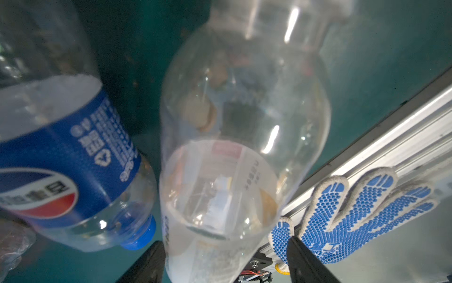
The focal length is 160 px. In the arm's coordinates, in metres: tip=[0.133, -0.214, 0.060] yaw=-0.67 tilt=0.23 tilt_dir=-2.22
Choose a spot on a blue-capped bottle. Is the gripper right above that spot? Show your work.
Blue-capped bottle: pixel (77, 179)
Spot straight below the gripper: (220, 175)
Error right in the picture ≈ -0.058 m
Error up in the picture ≈ 0.052 m (as if seen from straight overhead; perspective puts the point's pixel below the landing spot)
Picture right, in the arm's axes = (cos(yaw), sin(yaw)) = (cos(-0.67), sin(-0.67)) = (0.784, -0.621)
Picture up, in the arm's axes = (-sin(yaw), cos(yaw)) = (0.621, 0.784)
Move = error right × picture right + error up × picture up = -0.058 × (0.784, -0.621) + 0.052 × (0.621, 0.784) = (-0.013, 0.077) m
Goal = tip + move = (0.133, -0.214) + (-0.013, 0.077) = (0.120, -0.137) m
Distance to move = √((-0.013)² + 0.077²) = 0.078 m
Lined up (within 0.02 m)? 0.078 ≥ 0.02, so no
